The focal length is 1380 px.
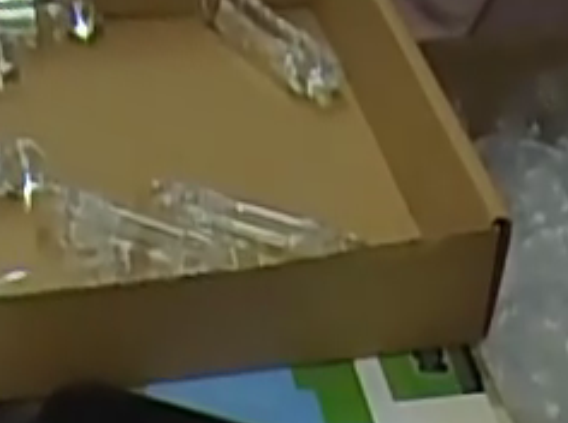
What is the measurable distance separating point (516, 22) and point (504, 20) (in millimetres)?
12

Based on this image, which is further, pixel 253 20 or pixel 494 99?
pixel 494 99

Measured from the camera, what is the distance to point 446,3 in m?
0.96

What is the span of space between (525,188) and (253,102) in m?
0.18

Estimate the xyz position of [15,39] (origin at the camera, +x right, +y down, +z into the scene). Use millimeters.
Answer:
(-128, -82, 666)

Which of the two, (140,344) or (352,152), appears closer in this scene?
(140,344)

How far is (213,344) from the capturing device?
47.4 centimetres

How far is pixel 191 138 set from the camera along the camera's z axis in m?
0.69

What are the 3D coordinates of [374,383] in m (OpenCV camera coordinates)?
(0.032, 0.061, 0.487)

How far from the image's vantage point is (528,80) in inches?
33.15

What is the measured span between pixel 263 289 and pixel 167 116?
0.25m

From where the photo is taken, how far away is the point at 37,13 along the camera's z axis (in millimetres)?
674

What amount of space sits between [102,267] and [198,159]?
7.47 inches

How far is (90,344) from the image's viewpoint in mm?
461

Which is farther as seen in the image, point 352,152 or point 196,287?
point 352,152

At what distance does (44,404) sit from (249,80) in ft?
0.80

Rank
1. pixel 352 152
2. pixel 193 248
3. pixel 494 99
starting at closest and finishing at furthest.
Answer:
1. pixel 193 248
2. pixel 352 152
3. pixel 494 99

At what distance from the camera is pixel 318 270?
458 millimetres

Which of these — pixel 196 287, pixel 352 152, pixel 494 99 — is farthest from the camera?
pixel 494 99

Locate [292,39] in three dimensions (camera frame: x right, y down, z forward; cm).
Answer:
(0.4, -8.0, 64.5)

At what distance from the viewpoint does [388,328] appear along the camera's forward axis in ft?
1.58

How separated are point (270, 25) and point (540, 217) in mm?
220

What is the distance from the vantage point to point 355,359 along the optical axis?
49.2cm
